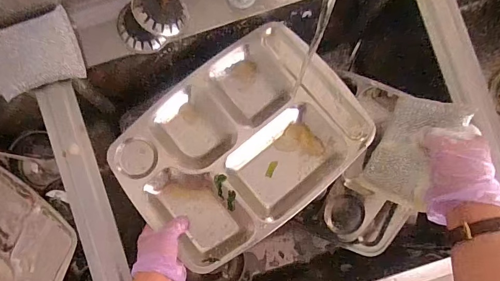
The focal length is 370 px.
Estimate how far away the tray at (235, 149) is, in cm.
53.6
